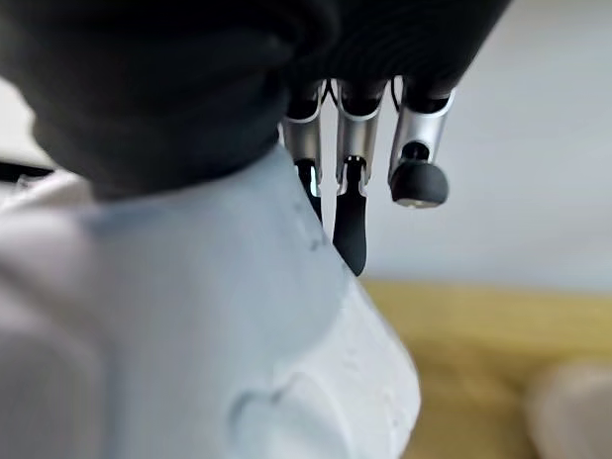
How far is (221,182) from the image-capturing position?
0.064m

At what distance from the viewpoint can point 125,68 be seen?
0.040 m

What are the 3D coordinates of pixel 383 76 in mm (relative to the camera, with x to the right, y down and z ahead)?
(17, -34, 72)

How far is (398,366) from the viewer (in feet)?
0.331

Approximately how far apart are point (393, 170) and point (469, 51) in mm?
53

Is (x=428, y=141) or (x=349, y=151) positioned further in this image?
(x=349, y=151)

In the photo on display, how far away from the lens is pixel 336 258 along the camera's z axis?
85 mm

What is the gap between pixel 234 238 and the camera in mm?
63

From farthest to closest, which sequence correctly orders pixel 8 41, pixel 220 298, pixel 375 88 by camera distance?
pixel 375 88
pixel 220 298
pixel 8 41

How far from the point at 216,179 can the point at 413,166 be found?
0.077 meters

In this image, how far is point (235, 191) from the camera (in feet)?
0.213

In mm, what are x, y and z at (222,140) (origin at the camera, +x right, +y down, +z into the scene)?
(-15, -16, 56)

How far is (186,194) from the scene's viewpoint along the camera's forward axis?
0.202 feet

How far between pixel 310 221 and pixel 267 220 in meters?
0.014

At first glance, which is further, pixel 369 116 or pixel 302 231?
pixel 369 116

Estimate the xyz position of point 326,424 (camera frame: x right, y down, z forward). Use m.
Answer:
(0.005, 0.045, 0.070)

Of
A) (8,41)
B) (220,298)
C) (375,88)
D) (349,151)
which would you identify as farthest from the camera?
(349,151)

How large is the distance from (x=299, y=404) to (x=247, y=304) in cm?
2.6

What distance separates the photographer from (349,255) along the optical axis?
5.13 inches

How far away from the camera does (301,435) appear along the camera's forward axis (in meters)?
0.065

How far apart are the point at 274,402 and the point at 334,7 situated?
0.071 meters

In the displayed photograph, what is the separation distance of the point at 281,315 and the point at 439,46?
0.212 feet
